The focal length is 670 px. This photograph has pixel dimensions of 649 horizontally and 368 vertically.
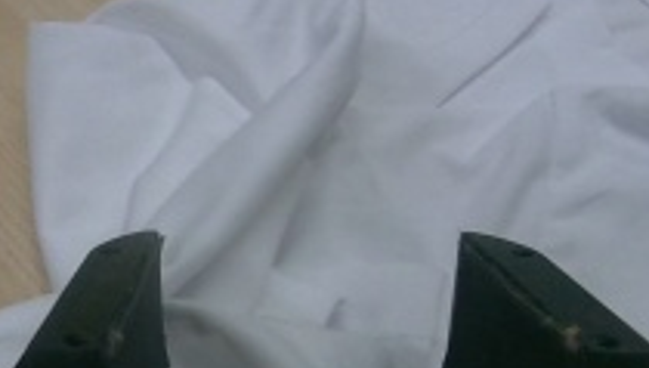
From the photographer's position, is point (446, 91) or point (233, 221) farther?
point (446, 91)

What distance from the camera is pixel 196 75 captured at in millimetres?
201

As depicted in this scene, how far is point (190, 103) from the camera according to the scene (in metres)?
0.194

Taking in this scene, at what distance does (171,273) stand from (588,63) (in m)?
0.139

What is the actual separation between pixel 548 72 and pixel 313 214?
0.085m

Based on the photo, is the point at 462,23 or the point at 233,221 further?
the point at 462,23

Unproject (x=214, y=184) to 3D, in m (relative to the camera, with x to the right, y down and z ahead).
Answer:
(-0.027, 0.000, 0.164)

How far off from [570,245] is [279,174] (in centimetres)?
7.5

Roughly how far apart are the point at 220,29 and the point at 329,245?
0.268ft

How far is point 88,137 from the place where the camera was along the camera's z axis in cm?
18.6

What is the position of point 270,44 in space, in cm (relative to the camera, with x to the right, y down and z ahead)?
(-1.7, -4.2, 20.7)

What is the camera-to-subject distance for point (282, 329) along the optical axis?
13.8cm

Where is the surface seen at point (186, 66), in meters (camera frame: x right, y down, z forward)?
(-0.042, -0.035, 0.203)

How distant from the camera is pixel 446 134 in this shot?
0.634 feet

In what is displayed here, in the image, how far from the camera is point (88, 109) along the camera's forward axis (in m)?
0.191

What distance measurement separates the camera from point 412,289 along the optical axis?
0.546 ft

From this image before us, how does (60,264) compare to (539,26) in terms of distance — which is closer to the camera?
(60,264)

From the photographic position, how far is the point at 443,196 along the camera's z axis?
0.597ft

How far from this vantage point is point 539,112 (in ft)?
0.652

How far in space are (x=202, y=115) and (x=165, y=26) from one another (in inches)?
1.54

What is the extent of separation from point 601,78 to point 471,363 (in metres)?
0.139
